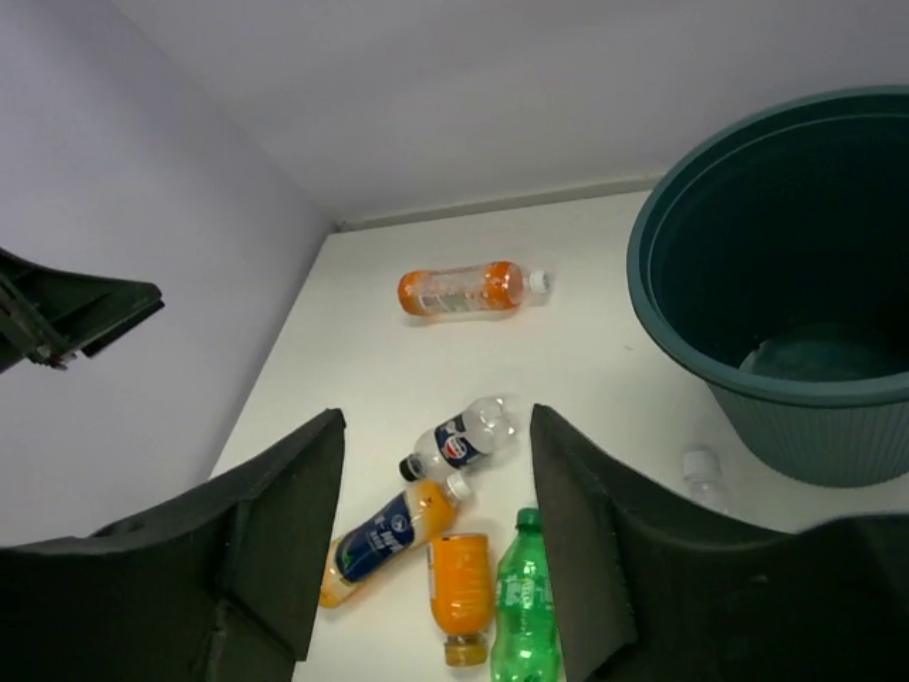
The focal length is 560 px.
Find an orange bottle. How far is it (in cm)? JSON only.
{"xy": [500, 284], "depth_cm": 71.4}
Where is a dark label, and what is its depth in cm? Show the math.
Location: (387, 533)
Endpoints: (363, 523), (390, 558)
Span in pixels = √((390 - 363)² + (558 - 523)²) = 44 px
Real span ≈ 4.8 cm
Depth = focal length × real span / span in pixels = 560 × 4.8 / 44 = 61.1 cm
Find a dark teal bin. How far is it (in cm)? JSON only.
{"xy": [769, 249], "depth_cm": 46.0}
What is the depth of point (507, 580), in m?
0.51
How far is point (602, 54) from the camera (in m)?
0.63
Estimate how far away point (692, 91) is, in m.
0.63
